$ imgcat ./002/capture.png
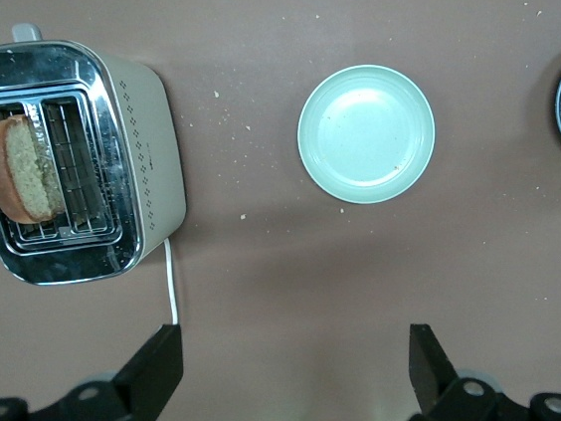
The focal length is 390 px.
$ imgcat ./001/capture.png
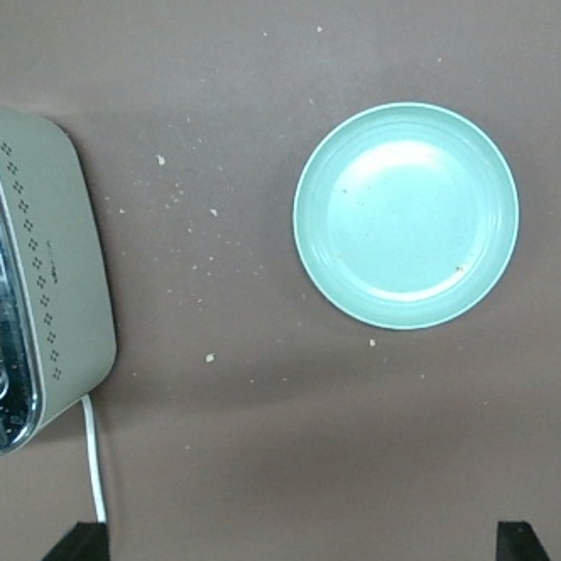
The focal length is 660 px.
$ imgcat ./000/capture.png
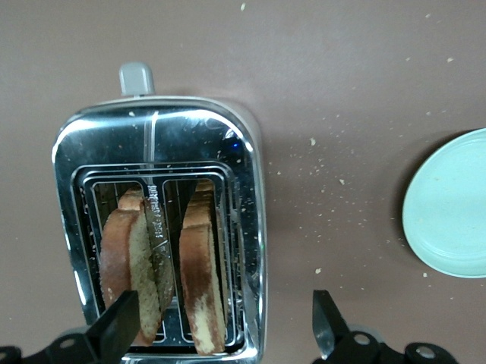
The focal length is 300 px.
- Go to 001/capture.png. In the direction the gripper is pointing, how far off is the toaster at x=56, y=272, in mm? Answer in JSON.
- {"value_mm": 317}
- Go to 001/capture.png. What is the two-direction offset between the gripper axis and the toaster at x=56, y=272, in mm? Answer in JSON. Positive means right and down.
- {"right_mm": -202, "down_mm": -46}
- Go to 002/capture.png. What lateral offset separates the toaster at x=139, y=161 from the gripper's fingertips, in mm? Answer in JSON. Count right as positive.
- {"right_mm": -188}
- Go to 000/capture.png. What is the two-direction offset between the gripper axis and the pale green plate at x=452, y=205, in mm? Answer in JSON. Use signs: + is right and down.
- {"right_mm": 279, "down_mm": -16}
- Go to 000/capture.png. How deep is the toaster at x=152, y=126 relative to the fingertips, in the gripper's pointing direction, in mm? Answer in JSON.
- {"value_mm": 39}
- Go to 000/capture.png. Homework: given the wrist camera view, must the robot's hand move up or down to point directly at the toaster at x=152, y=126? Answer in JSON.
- {"value": "up"}
